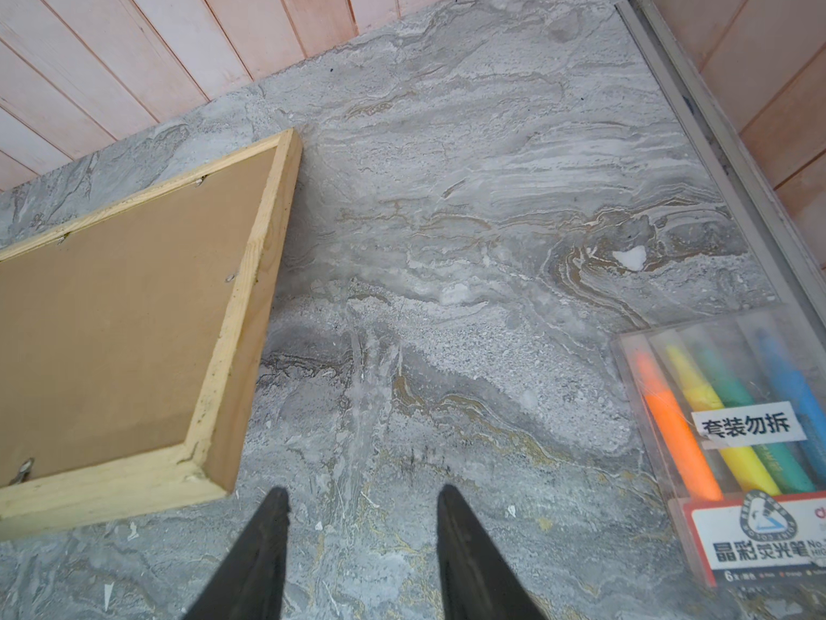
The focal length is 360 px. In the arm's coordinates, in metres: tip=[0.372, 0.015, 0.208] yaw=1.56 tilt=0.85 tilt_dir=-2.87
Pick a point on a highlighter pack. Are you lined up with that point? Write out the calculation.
Highlighter pack: at (747, 448)
Where the gripper would land if lowered vertically: (435, 460)
Gap right in the image ~ 0.182 m
Gap up in the image ~ 0.010 m
Image right, in the arm's axes = (cos(yaw), sin(yaw)) = (cos(1.56), sin(1.56)) = (0.011, 1.000)
Image up, in the arm's axes = (-sin(yaw), cos(yaw)) = (-1.000, 0.011)
Move = gap right * image right + gap up * image up = 0.182 * (0.011, 1.000) + 0.010 * (-1.000, 0.011) = (-0.008, 0.182) m
Target = tip + move = (0.372, 0.015) + (-0.008, 0.182) = (0.364, 0.197) m
Length of the move = sqrt((-0.008)**2 + 0.182**2) = 0.182 m
Lined up (within 0.02 m)? 0.182 >= 0.02, so no
